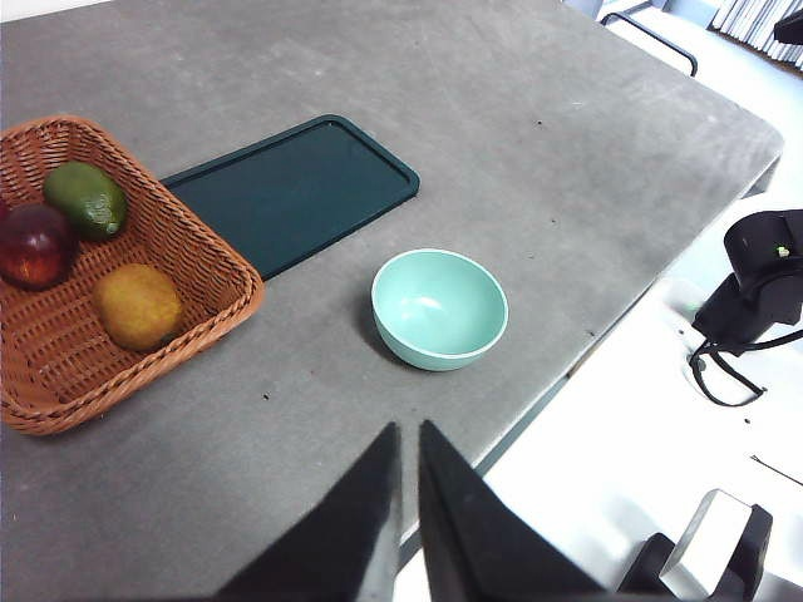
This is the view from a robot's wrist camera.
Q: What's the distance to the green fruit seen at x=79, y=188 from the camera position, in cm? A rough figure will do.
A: 48 centimeters.
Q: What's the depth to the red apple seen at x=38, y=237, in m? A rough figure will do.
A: 0.44 meters.
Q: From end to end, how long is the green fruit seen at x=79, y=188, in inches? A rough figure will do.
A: 3 inches.
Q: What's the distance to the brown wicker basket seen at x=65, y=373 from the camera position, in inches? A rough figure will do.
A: 17 inches.
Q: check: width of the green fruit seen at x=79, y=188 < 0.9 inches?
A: Nope.
